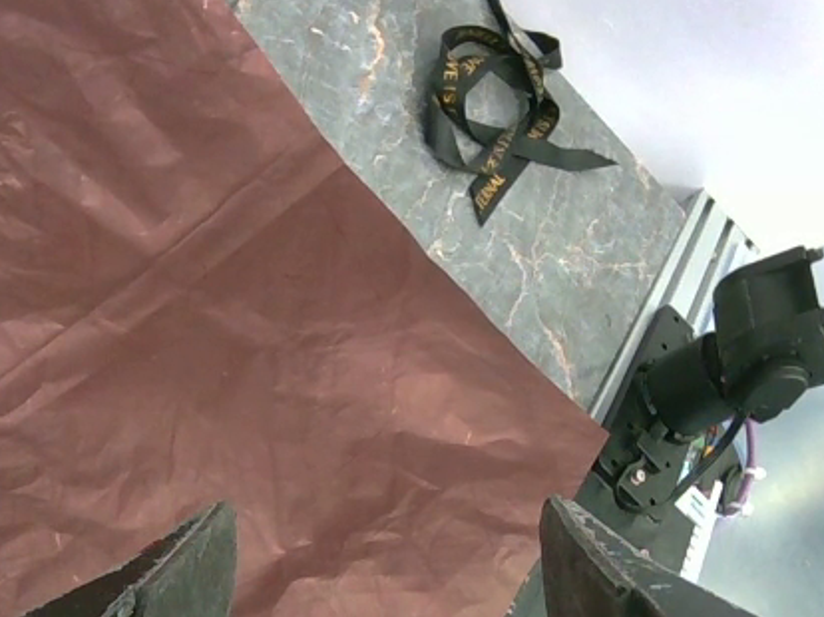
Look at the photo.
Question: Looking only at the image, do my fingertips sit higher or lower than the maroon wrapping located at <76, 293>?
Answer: In the image, the fingertips appear lower than the maroon wrapping located at <76, 293>.

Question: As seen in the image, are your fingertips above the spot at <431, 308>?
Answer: No.

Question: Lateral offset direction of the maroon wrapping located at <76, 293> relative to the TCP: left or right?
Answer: Going by the photo, left.

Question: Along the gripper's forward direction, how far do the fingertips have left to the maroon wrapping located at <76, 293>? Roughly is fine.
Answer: Something like 205 mm.

